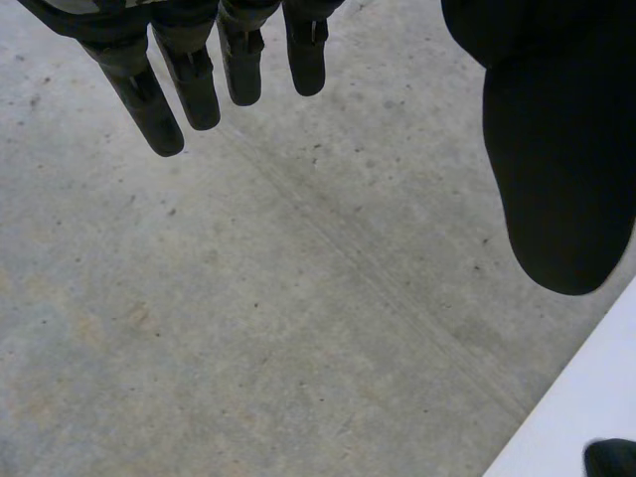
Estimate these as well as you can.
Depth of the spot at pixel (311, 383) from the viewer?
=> roughly 46cm
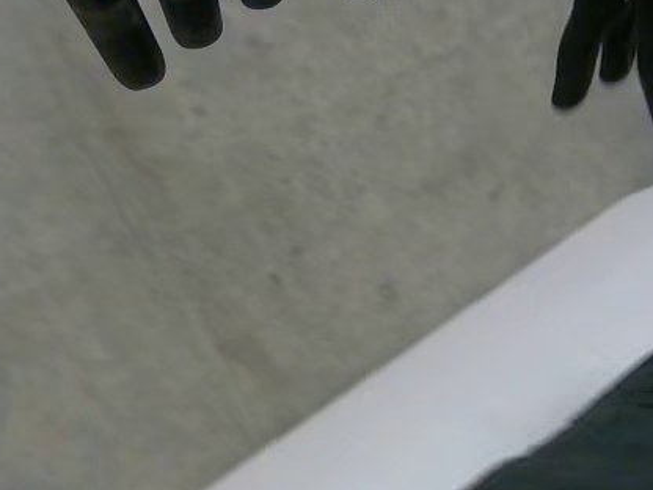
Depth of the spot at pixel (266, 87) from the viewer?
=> roughly 70cm
